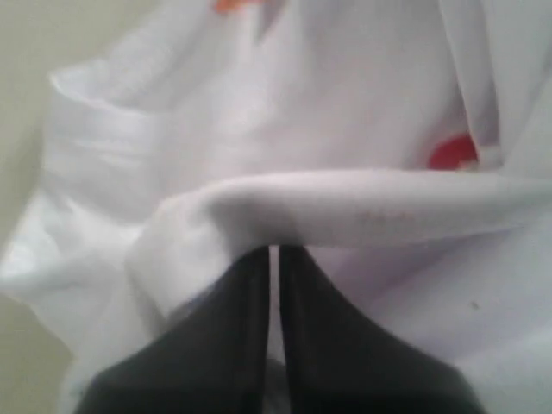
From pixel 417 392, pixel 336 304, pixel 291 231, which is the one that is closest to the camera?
pixel 417 392

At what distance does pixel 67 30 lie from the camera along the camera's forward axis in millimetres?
208

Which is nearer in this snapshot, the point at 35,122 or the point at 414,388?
the point at 414,388

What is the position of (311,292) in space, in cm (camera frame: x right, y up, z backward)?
(0.8, -2.2, -9.1)

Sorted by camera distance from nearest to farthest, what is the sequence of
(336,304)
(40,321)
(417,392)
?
1. (417,392)
2. (336,304)
3. (40,321)

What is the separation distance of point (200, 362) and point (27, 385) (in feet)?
0.519

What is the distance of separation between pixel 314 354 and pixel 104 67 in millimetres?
179

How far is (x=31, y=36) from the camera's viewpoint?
0.210 metres

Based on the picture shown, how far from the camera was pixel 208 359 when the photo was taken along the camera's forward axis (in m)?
0.066

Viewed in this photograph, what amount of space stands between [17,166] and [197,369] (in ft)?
0.581

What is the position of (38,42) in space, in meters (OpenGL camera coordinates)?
(-0.115, 0.071, -0.209)

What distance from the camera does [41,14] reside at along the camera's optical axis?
0.211m

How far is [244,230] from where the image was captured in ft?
0.442

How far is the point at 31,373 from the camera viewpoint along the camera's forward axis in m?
0.179

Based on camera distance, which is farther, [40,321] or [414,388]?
[40,321]

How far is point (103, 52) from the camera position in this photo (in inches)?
8.12

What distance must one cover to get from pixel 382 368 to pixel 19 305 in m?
0.177

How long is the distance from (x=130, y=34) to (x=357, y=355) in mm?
190

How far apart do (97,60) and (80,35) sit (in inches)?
0.65

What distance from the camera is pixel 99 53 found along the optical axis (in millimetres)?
206

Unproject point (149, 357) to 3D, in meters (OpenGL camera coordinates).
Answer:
(-0.019, -0.026, -0.066)

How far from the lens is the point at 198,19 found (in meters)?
0.203

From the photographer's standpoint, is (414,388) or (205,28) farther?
(205,28)
